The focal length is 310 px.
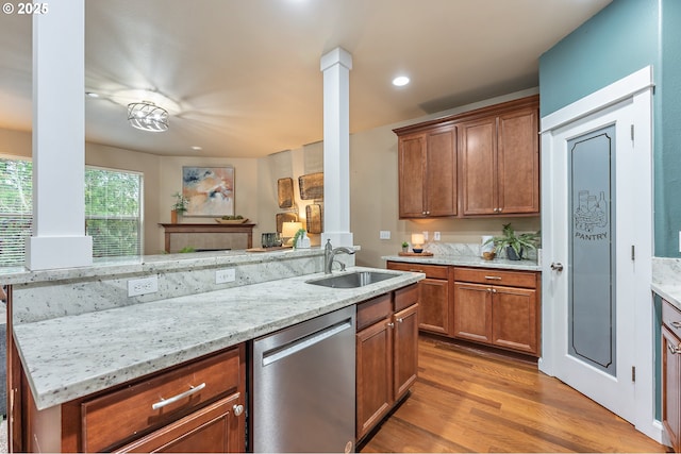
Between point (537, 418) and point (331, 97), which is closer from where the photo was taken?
point (537, 418)

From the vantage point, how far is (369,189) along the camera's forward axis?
14.9 ft

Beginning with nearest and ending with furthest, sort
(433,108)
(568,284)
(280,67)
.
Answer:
(568,284) → (280,67) → (433,108)

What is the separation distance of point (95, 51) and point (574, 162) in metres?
3.90

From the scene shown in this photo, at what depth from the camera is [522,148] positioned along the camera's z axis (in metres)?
2.88

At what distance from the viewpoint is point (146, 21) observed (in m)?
2.17

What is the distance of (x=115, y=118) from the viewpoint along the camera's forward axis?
13.2 feet

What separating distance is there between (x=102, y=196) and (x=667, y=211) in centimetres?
696

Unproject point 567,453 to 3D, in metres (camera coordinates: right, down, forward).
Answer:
(1.23, 1.22, 1.65)

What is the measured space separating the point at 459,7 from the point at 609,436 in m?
2.83

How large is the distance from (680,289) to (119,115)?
5.47 meters

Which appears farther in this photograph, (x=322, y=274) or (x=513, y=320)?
(x=513, y=320)

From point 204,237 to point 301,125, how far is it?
3.12 m

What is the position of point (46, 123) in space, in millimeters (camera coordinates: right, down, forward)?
(-1175, -412, 1221)

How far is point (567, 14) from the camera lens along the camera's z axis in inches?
83.5

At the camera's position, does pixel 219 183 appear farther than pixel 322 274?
Yes

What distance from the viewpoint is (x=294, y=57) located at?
2.66 m

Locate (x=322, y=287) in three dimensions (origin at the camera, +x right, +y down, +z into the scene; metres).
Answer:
(-0.10, 0.36, 1.81)

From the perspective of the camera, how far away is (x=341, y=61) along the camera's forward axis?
254 centimetres

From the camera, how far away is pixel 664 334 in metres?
1.65

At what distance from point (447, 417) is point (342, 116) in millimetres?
2348

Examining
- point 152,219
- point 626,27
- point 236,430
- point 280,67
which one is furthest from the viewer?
point 152,219

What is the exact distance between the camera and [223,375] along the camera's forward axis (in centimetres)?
101
